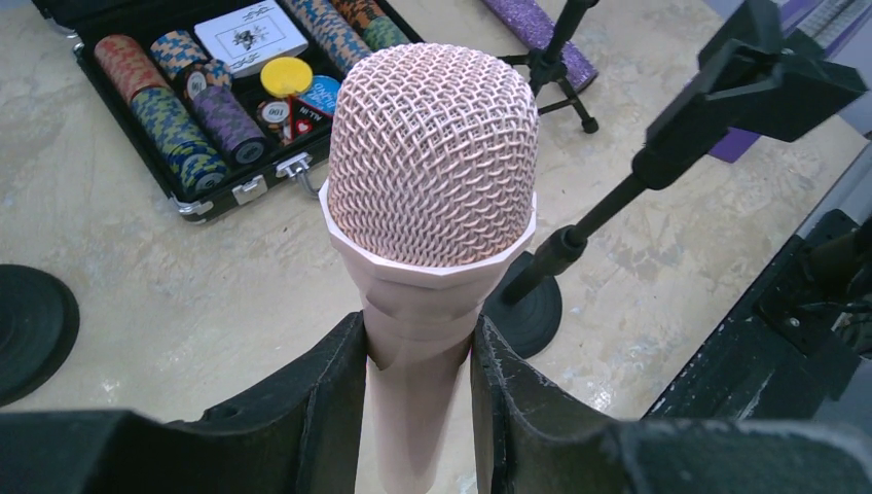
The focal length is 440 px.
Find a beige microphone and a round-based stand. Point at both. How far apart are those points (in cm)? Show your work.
Beige microphone: pixel (428, 200), depth ≈ 8.2 cm
Round-based stand: pixel (37, 301), depth ≈ 33.3 cm
Gap in the image plane ≈ 31.0 cm
Depth gap = 33.3 − 8.2 = 25.1 cm
Distance = √(gap in the image plane² + depth gap²) = √(31.0² + 25.1²) = 39.9 cm
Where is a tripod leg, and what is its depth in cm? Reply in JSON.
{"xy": [588, 122], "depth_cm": 49.8}
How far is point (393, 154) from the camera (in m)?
0.079
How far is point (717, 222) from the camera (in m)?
0.498
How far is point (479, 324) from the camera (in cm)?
12.7
